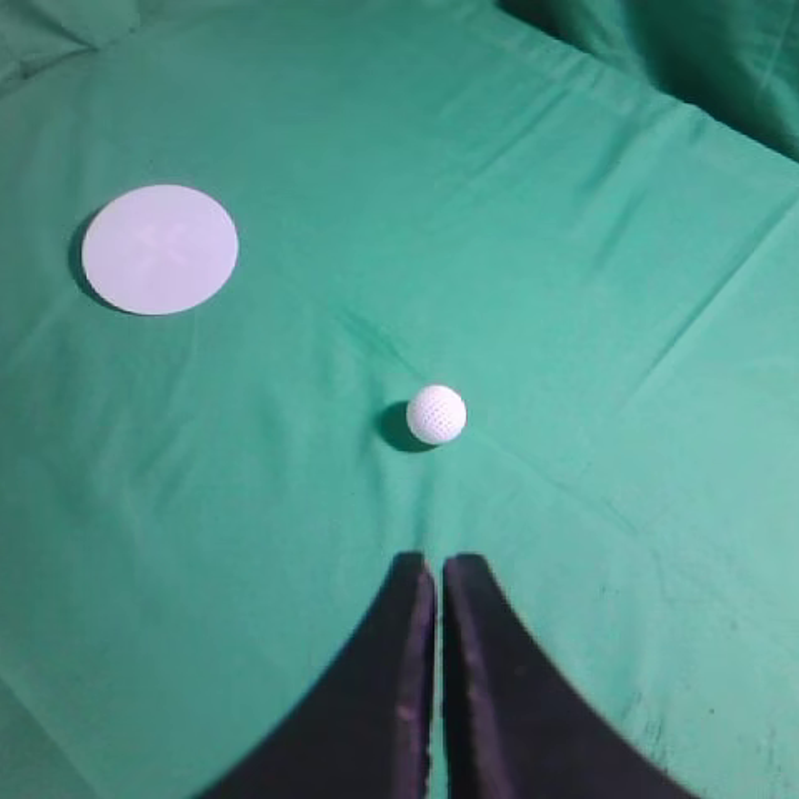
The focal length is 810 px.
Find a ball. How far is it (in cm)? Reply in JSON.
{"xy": [436, 415], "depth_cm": 54.3}
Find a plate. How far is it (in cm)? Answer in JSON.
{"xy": [162, 248], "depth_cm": 66.1}
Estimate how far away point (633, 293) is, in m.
0.630
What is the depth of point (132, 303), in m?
0.640
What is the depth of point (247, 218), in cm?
68.8
